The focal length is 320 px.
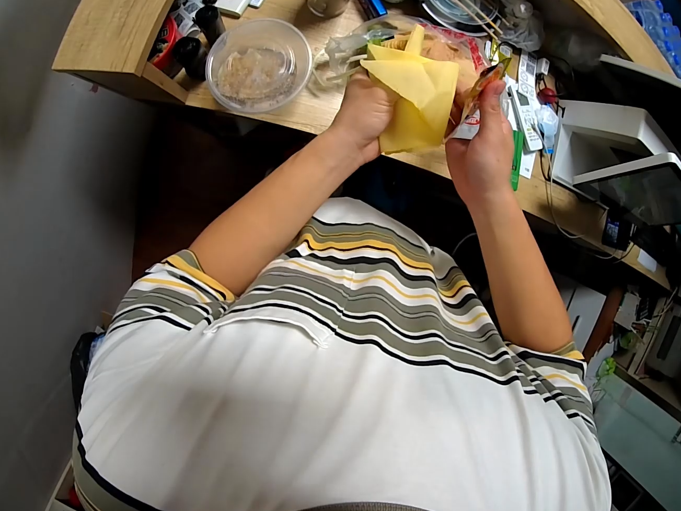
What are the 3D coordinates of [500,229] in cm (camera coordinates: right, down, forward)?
(16.4, -2.7, 30.0)

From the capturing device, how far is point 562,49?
1.610ft

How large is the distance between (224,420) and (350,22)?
2.099ft

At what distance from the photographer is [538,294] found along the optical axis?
0.314 metres

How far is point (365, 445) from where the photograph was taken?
15.2 centimetres

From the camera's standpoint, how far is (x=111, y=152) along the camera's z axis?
1.073 m

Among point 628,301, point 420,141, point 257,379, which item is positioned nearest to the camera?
point 257,379

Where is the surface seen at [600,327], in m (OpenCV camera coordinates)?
(1.280, 0.359, 1.170)

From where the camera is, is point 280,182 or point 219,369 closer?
point 219,369

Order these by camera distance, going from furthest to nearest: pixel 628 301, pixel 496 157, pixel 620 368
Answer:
pixel 620 368 > pixel 628 301 > pixel 496 157

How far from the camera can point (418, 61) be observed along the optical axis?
0.266 metres

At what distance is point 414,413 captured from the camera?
0.175 metres

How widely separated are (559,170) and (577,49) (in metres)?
0.307

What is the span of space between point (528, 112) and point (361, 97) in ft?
1.696

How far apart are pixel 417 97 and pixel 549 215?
60.7 centimetres

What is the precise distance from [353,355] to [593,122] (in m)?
0.685

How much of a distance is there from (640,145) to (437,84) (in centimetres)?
49.4

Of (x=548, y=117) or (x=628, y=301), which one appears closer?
(x=548, y=117)

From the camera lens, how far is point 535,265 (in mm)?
310

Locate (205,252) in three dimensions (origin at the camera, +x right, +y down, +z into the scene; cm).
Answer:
(-14.9, -0.3, 33.2)

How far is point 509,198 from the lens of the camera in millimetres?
283

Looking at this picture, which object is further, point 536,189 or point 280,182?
point 536,189

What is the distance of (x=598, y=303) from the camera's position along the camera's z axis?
119.5 centimetres
